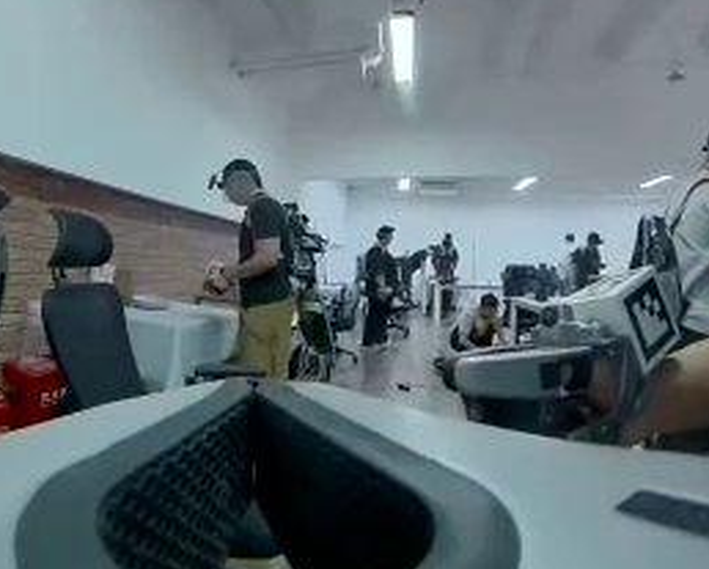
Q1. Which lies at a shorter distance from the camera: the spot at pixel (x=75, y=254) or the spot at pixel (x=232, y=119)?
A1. That's the spot at pixel (x=75, y=254).

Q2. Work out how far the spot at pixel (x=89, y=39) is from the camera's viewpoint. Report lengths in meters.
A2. I'd estimate 1.53 meters.

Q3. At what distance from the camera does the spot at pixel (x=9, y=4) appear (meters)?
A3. Estimated at 1.03 meters.

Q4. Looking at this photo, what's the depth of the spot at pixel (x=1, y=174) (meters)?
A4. The camera is 1.31 meters from the spot at pixel (x=1, y=174).

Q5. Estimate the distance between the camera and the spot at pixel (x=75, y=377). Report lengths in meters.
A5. I'd say 0.86 meters.

